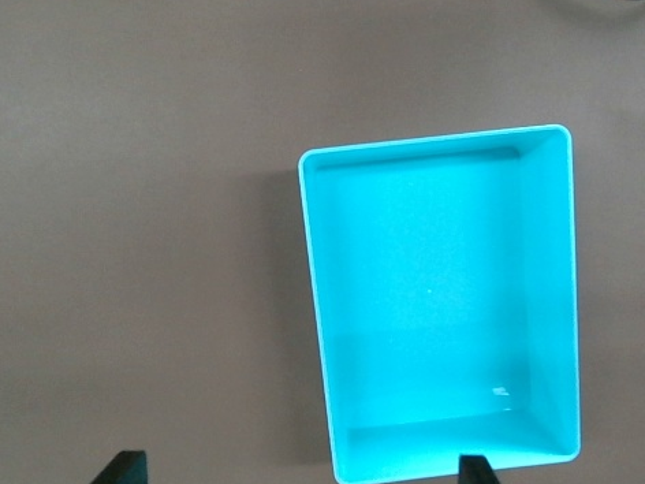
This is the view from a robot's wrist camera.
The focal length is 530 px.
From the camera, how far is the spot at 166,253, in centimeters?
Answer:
That's 58 cm.
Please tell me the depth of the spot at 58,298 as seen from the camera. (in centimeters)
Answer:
The camera is 58 cm from the spot at 58,298.
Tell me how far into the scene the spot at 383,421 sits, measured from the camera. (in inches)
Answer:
I'd say 23 in.
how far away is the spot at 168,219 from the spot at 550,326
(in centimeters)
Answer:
I get 41 cm.
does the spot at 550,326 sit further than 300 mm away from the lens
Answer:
yes
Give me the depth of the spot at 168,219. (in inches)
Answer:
Approximately 23 in.
